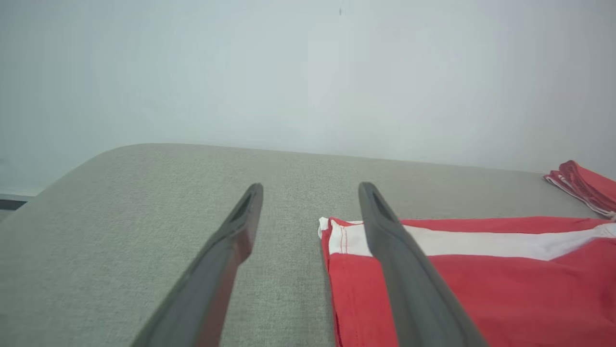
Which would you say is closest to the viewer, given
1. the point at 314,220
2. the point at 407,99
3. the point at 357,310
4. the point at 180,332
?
the point at 180,332

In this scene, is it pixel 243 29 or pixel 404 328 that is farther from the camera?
pixel 243 29

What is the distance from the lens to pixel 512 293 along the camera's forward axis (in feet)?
0.657

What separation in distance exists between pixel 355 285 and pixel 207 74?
0.530 m

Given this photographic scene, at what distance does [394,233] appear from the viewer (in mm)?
80

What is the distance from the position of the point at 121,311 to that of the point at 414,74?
648 millimetres

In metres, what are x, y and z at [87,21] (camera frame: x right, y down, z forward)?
(-0.452, -0.331, 0.441)

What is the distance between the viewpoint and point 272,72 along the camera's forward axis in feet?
1.716

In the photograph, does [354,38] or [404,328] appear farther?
[354,38]

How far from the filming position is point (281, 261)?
228mm

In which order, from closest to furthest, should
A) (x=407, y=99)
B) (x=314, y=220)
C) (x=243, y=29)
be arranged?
(x=314, y=220) → (x=243, y=29) → (x=407, y=99)

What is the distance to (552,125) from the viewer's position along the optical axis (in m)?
0.620

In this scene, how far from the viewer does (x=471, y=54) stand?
0.524 metres

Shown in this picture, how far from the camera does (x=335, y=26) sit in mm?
485

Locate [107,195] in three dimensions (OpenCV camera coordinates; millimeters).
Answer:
(-258, 16, 288)

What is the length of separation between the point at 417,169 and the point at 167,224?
41.1 centimetres

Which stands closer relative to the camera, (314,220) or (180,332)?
(180,332)

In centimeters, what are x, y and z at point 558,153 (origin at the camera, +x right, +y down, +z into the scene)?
(75.8, -9.2, 66.9)

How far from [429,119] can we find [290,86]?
0.368 meters

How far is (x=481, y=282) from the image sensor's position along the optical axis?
21.1cm

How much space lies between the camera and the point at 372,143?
63.0cm

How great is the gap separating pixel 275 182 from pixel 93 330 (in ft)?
0.775

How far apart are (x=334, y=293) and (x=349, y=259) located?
0.039 m
